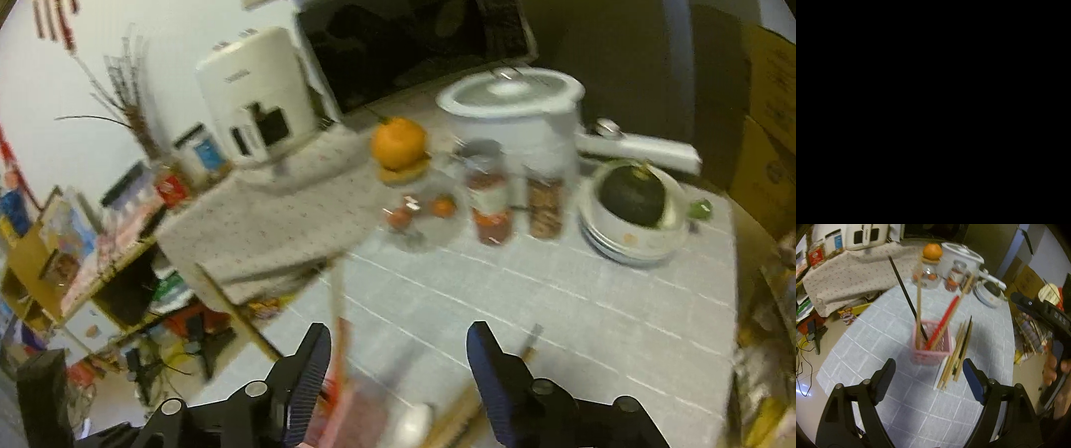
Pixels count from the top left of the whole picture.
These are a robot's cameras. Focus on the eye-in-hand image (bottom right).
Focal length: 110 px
<question>I want to know how far the dark squash @ x=992, y=291 is from the camera.
[a] 252 millimeters [b] 157 millimeters [c] 98 millimeters [d] 404 millimeters</question>
<answer>d</answer>
<question>How far does the camera sit from the white pot @ x=961, y=257?
[a] 361 millimeters [b] 220 millimeters [c] 591 millimeters [d] 134 millimeters</question>
<answer>a</answer>
<question>does the spot at pixel x=975, y=394 sit closer to the lens than the cloth-covered shelf @ x=847, y=275 does
[a] Yes [b] No</question>
<answer>a</answer>
<question>Which lies at a shorter distance from the camera: the spot at pixel x=959, y=368 or the spot at pixel x=984, y=351?
[a] the spot at pixel x=984, y=351 [b] the spot at pixel x=959, y=368</question>
<answer>b</answer>
<question>The white pot @ x=961, y=257 is how far from the cloth-covered shelf @ x=847, y=275?
[a] 562 millimeters [b] 1353 millimeters [c] 872 millimeters [d] 2100 millimeters</question>
<answer>a</answer>
<question>In this picture, how far from the camera is the spot at pixel x=881, y=247?
[a] 641 millimeters [b] 365 millimeters</question>
<answer>b</answer>
<question>what is distance of the spot at pixel x=902, y=345 to the camera
[a] 286 millimeters [b] 594 millimeters [c] 2560 millimeters [d] 1233 millimeters</question>
<answer>a</answer>
